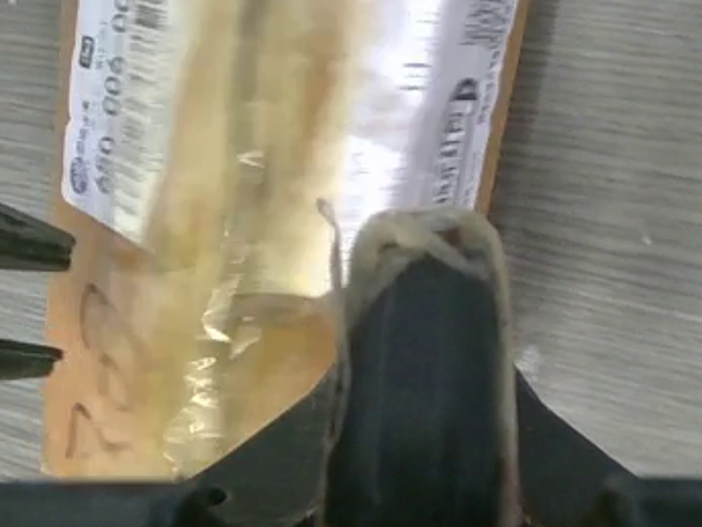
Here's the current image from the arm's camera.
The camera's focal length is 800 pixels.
The depth at pixel (600, 182) is 0.206 metres.
Looking through the camera, pixel (154, 68) is about 0.159 metres away.
Pixel (15, 48) lies at roughly 0.262 metres from the camera.
